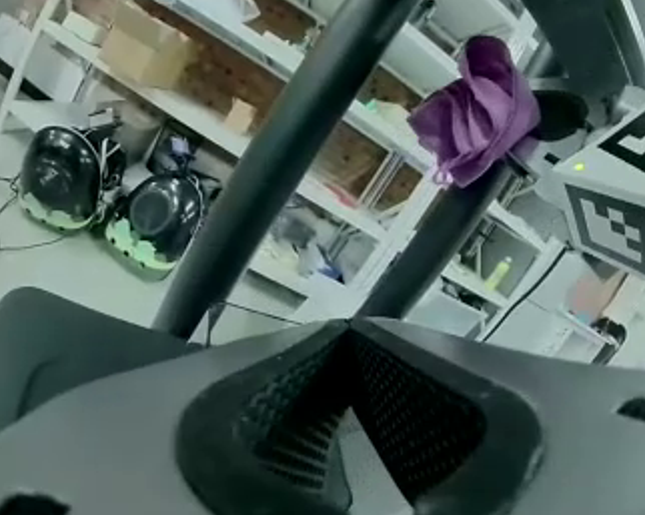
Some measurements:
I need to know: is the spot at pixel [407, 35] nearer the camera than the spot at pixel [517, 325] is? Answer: Yes.
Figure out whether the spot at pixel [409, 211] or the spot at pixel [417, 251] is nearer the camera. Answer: The spot at pixel [417, 251].
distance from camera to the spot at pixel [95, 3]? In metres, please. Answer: 1.27 m.
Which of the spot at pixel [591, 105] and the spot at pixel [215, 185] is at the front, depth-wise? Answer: The spot at pixel [591, 105].
